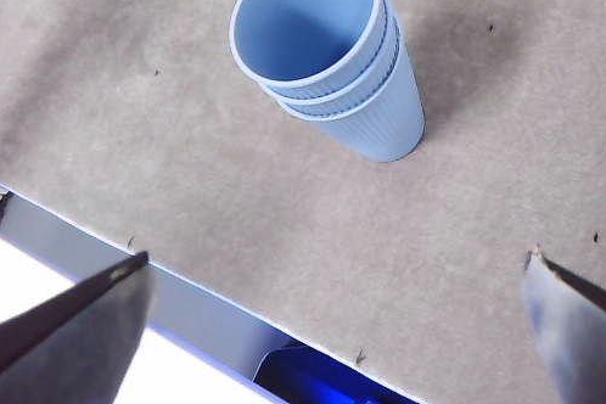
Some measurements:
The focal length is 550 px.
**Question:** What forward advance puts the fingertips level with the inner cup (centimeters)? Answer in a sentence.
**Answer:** The remaining forward travel before the fingers are even with the inner cup is 21 centimetres.

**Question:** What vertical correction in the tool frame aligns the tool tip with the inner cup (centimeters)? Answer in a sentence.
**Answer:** Aligning the fingers with the inner cup, as seen in the wrist camera, takes a vertical move of 4 centimetres up.

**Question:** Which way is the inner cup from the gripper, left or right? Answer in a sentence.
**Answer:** To reach the inner cup, the hand has to go left.

